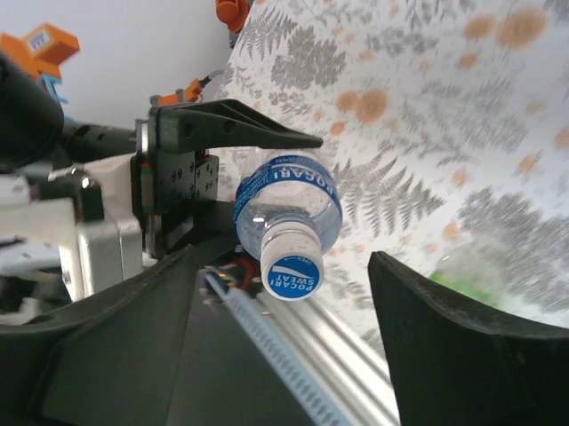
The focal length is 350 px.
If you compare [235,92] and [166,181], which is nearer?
[166,181]

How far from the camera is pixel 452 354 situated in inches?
2.91

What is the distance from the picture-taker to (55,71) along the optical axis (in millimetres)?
584

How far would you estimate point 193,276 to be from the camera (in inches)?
5.65

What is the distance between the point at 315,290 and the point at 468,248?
10.26 inches

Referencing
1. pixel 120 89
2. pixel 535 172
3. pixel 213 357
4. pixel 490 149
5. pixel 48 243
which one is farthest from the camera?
pixel 120 89

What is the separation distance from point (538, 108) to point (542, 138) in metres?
0.03

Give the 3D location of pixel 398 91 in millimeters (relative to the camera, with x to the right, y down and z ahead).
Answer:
(141, -151, 437)

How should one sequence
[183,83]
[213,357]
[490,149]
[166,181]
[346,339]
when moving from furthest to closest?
[183,83], [213,357], [346,339], [490,149], [166,181]

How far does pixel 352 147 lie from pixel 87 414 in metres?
0.44

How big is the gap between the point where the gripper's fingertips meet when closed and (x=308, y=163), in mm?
83

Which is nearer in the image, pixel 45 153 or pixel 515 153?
pixel 45 153

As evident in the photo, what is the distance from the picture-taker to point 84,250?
0.464ft

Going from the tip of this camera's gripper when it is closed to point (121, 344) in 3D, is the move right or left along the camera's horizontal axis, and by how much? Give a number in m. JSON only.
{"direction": "left", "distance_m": 0.037}

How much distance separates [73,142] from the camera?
222mm

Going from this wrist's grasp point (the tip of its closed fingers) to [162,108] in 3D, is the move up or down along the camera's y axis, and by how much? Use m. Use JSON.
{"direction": "up", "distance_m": 0.072}

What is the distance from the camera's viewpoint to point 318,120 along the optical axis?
0.52m

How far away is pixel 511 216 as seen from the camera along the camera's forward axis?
33.7 cm

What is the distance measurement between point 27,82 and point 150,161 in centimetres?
8.0

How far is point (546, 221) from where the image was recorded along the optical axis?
31.9 centimetres

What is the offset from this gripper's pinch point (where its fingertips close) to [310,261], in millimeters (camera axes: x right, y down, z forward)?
(13, 3, 9)

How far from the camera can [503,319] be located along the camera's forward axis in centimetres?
7.4

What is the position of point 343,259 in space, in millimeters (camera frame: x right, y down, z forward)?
(75, 63, 457)

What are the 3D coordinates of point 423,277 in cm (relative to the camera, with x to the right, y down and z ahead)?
(4.3, 2.1, 11.0)

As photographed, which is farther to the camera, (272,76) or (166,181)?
(272,76)

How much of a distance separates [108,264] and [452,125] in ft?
1.23

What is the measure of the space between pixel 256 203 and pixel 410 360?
0.386 feet
